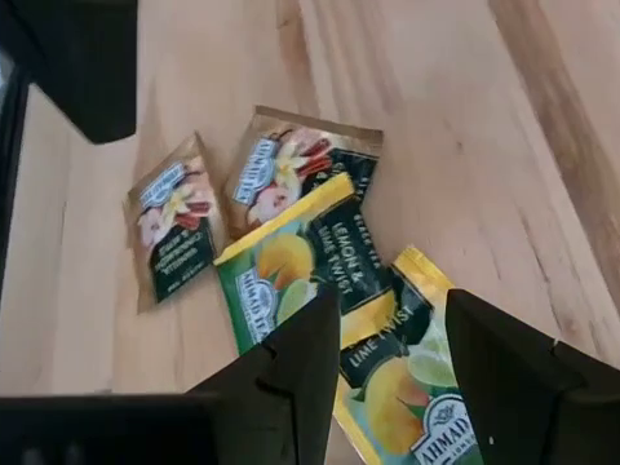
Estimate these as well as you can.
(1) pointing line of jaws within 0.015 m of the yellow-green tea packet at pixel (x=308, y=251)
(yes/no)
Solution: no
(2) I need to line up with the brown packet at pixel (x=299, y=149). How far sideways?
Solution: left 0.039 m
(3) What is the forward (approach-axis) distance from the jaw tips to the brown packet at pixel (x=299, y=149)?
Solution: 0.097 m
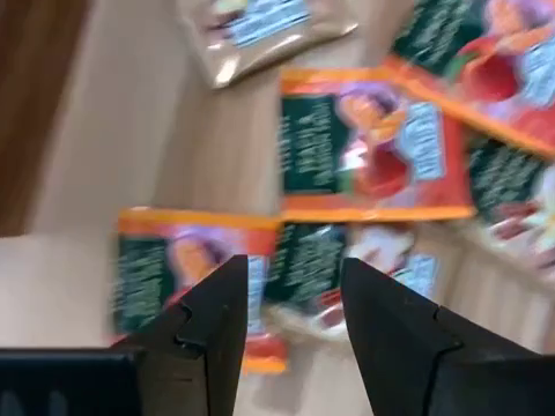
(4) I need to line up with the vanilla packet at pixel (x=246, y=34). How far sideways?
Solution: left 0.020 m
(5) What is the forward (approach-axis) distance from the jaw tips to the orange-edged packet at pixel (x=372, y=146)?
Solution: 0.060 m
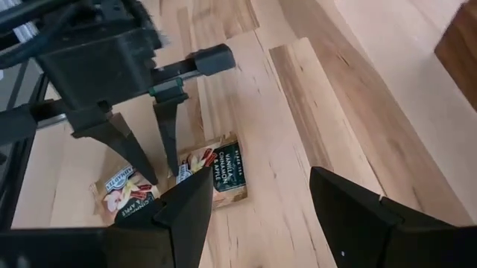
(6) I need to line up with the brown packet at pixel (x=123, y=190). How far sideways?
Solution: left 0.126 m
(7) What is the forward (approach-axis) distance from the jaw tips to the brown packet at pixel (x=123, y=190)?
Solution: 0.099 m
